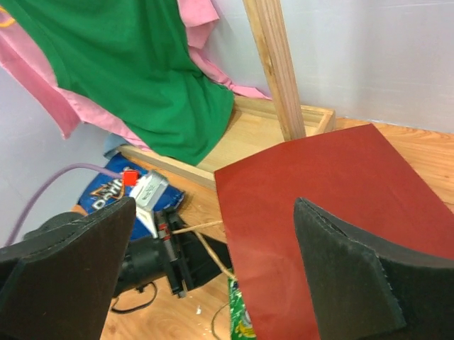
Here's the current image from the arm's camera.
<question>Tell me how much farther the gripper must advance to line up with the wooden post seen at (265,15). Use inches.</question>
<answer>The wooden post is 9.9 in ahead.</answer>
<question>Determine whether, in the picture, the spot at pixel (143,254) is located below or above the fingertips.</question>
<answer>In the picture, the spot at pixel (143,254) is below the fingertips.</answer>
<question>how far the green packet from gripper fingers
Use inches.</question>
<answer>About 10.3 in from the green packet.</answer>
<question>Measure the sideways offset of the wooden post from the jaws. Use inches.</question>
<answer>Roughly 2.1 in right for the wooden post.</answer>
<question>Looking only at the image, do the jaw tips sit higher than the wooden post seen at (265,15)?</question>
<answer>No.</answer>
